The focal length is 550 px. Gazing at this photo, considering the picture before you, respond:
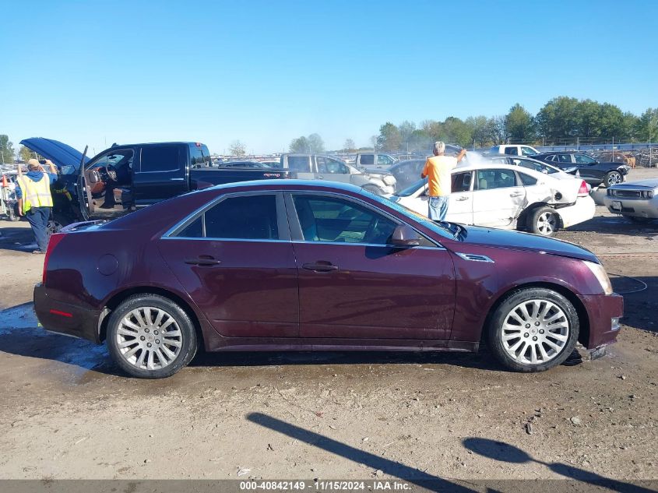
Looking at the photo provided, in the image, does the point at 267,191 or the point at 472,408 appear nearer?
the point at 472,408

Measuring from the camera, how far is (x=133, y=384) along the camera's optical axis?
4.48 meters

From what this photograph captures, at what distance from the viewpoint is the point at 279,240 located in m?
4.47

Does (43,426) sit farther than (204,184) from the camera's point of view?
No

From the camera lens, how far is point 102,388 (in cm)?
442

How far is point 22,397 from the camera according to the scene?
4.30 m

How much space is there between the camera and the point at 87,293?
4.51 meters

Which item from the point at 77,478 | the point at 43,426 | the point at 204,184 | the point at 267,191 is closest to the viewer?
the point at 77,478

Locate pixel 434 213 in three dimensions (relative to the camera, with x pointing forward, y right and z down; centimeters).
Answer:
(898, 173, -55)

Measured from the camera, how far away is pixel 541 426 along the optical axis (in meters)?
3.60

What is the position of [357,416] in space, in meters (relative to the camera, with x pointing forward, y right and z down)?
(3.81, 0.19, 1.17)

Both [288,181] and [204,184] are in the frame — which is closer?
[288,181]

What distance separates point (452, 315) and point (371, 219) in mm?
1014

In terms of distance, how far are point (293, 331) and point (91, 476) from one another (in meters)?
1.79

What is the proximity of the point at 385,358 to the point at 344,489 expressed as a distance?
1891 millimetres

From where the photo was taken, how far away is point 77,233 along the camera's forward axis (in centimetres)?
465

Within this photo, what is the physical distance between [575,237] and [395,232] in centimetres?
792

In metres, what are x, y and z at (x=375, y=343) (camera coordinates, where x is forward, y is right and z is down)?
(4.44, 0.38, 0.78)

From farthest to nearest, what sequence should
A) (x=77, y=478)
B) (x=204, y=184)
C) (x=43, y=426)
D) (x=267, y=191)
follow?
(x=204, y=184), (x=267, y=191), (x=43, y=426), (x=77, y=478)

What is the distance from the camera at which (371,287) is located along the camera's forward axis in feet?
14.2

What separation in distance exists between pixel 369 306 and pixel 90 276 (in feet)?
7.49

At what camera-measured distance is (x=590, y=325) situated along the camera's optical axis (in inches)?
172

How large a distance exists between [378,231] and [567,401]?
6.15 ft
